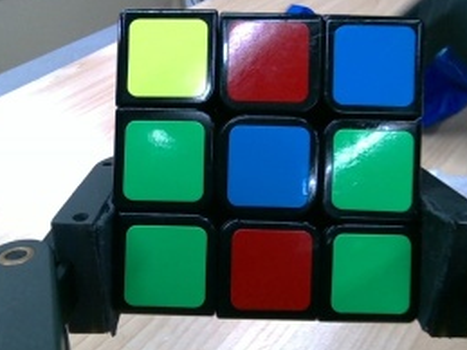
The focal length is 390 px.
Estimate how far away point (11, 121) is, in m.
0.390
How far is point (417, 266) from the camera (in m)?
0.079
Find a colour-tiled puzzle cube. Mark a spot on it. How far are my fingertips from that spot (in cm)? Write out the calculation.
Where the fingertips would meet: at (247, 182), depth: about 11.2 cm
Colour-tiled puzzle cube: at (267, 197), depth: about 8.0 cm
Ahead = object depth - fingertip depth = 8.0 - 11.2 = -3.2 cm
Right of the fingertips: about 0.1 cm
Down from the fingertips: about 0.3 cm
Total distance = sqrt(ahead^2 + right^2 + down^2) = sqrt((-3.2)^2 + 0.1^2 + 0.3^2) = 3.2 cm
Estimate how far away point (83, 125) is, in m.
0.358
